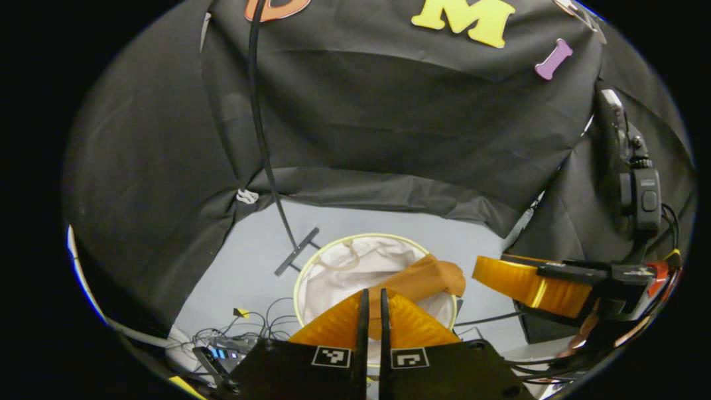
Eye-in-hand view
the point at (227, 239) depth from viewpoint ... 93.1 cm.
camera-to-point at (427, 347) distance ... 6.1 cm.
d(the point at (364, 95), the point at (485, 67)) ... 42.2 cm.
